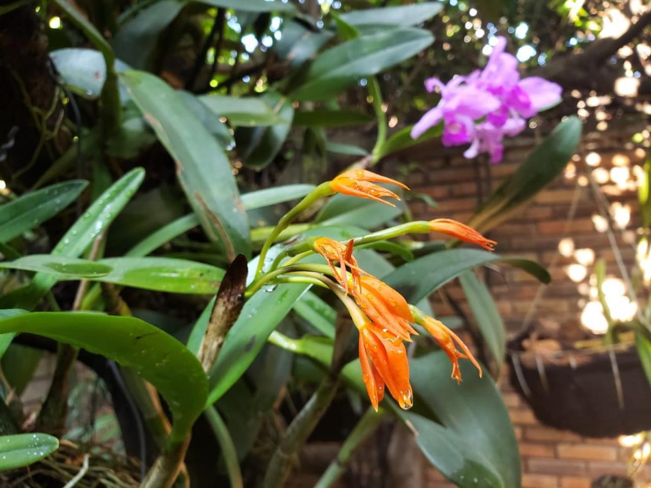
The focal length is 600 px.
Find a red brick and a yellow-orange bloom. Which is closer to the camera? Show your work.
Red brick: pixel (556, 466), depth ≈ 180.0 cm
Yellow-orange bloom: pixel (384, 365), depth ≈ 34.5 cm
Compare the depths: 34.5 < 180.0
Closer to the camera: yellow-orange bloom
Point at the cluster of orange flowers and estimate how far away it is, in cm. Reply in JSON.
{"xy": [390, 302], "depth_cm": 35.8}
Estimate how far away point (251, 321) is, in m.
0.53
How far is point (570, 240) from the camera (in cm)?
187.9
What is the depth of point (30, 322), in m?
0.40
